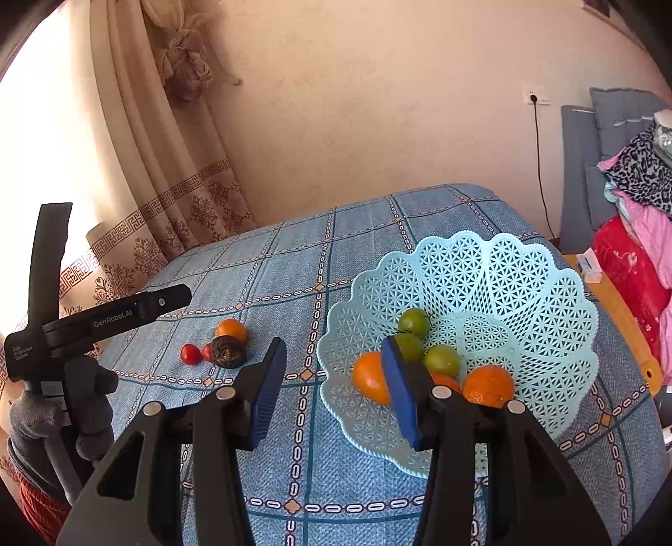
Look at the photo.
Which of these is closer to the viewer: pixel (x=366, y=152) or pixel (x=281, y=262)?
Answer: pixel (x=281, y=262)
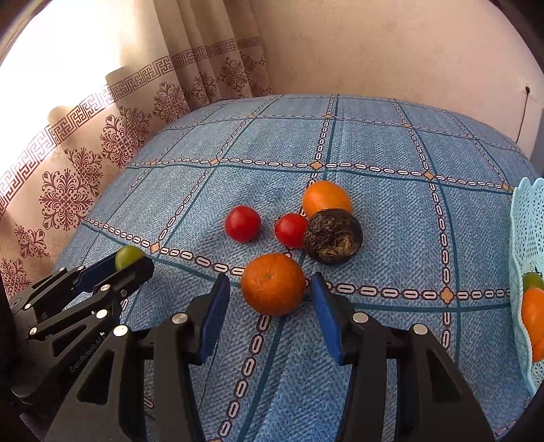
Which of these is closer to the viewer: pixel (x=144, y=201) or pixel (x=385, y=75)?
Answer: pixel (x=144, y=201)
